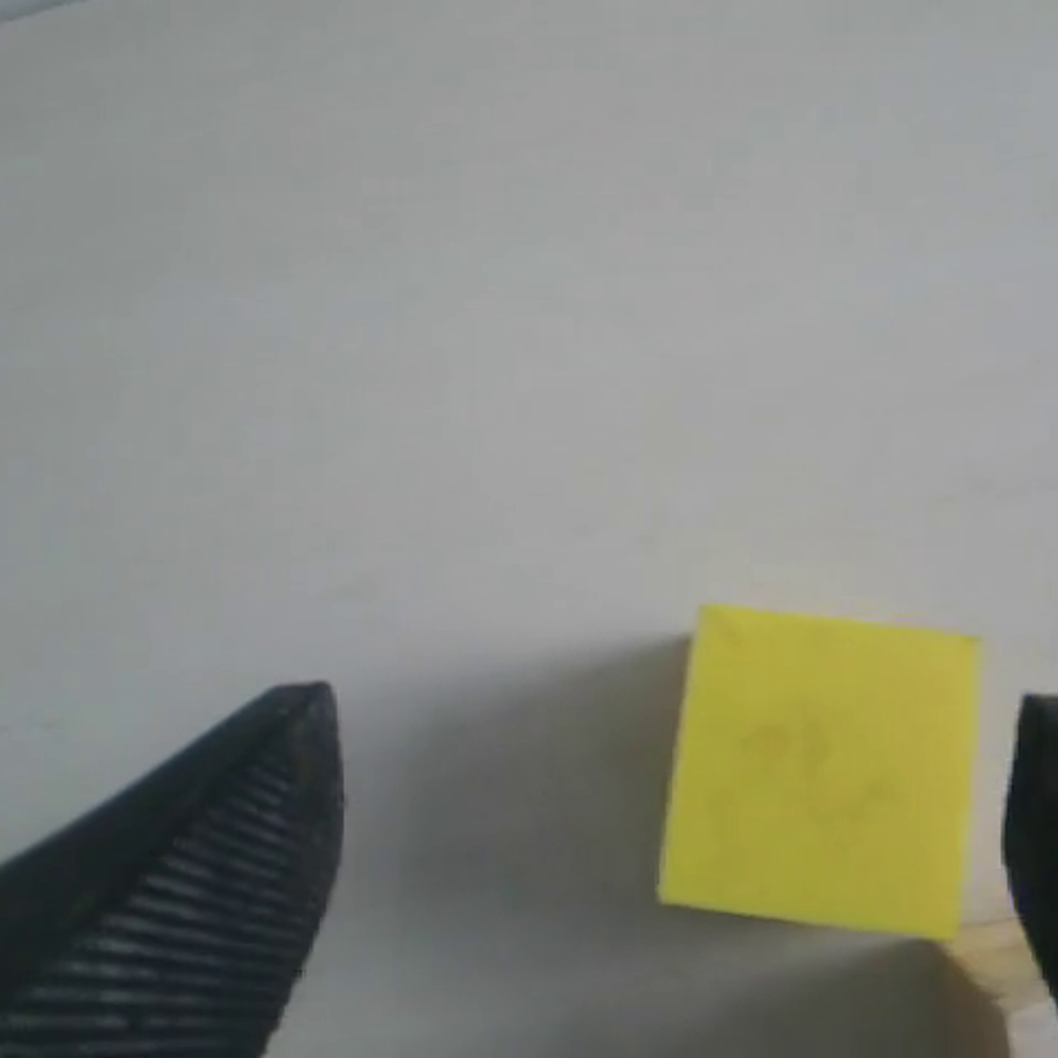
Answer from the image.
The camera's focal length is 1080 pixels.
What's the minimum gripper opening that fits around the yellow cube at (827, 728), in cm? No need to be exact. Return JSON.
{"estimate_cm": 6}
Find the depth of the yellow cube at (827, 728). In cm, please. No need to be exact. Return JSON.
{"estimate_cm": 22}
